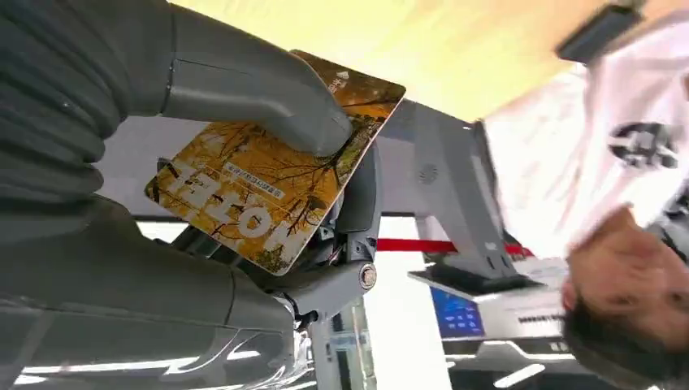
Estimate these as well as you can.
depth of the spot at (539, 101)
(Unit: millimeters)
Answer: Depth: 551 mm.
